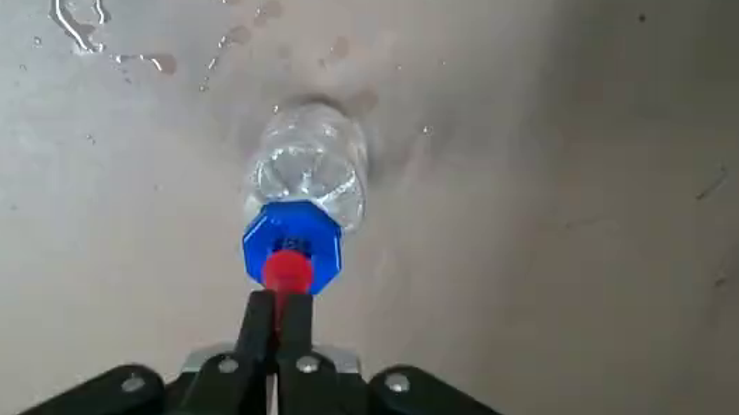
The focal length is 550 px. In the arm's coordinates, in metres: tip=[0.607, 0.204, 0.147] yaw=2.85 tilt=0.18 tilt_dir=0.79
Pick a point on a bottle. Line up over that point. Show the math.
Bottle: at (306, 181)
Spot straight below the gripper: (320, 156)
Error right in the image ≈ -0.001 m
Error up in the image ≈ 0.013 m (measured in the arm's xy plane; from this camera angle, the point appears below the landing spot)
Image right, in the arm's axes = (cos(yaw), sin(yaw)) = (cos(2.85), sin(2.85)) = (-0.958, 0.287)
Image up, in the arm's axes = (-sin(yaw), cos(yaw)) = (-0.287, -0.958)
Move = error right × image right + error up × image up = -0.001 × (-0.958, 0.287) + 0.013 × (-0.287, -0.958) = (-0.003, -0.013) m
New position = tip + move = (0.607, 0.204) + (-0.003, -0.013) = (0.604, 0.191) m
Distance to move = √((-0.003)² + (-0.013)²) = 0.013 m
Already lined up (within 0.02 m)? 0.013 < 0.02, so yes
